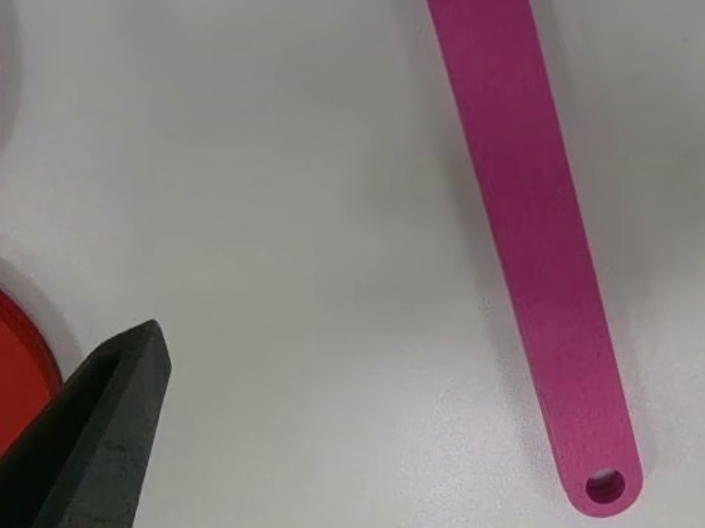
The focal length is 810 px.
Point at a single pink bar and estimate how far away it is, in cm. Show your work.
Pixel: (528, 226)
Endpoints: (490, 233), (580, 208)
Size in the image = √((580 − 490)² + (233 − 208)²) = 93 px
Actual size ≈ 1.9 cm
Depth = focal length × actual size ÷ size in the image = 810 × 1.9 ÷ 93 = 16.5 cm
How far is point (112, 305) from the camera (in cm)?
17.0
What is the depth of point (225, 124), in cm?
15.8
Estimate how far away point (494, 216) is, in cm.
16.2
